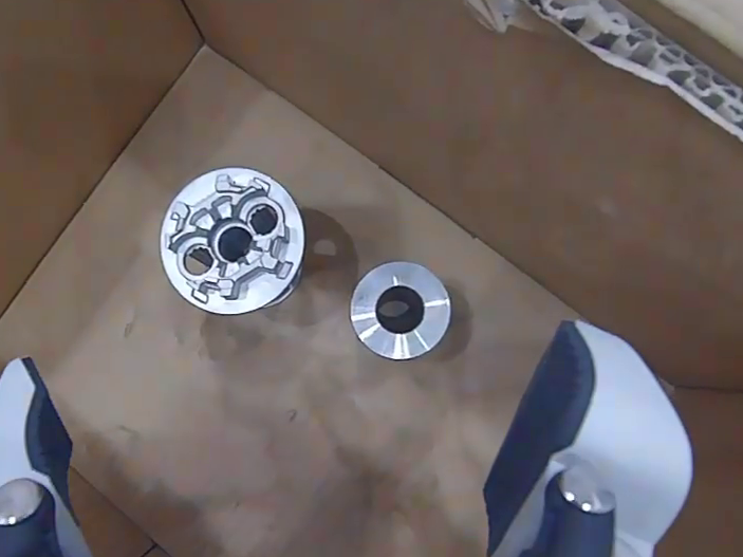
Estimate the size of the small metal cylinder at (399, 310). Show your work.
Physical size ≈ 3.9 cm
Edge pixels: (351, 310), (450, 310)
Size in the image = 450 - 351 = 99 px
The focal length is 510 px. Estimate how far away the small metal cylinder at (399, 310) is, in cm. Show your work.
Distance = focal length × physical size / size in the image = 510 × 3.9 / 99 = 20.1 cm
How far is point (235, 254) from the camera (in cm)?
20.9
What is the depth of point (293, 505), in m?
0.256
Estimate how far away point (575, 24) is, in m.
0.103
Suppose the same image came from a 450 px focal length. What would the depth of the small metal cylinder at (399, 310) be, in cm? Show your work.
Distance = focal length × physical size / size in the image = 450 × 3.9 / 99 = 17.7 cm
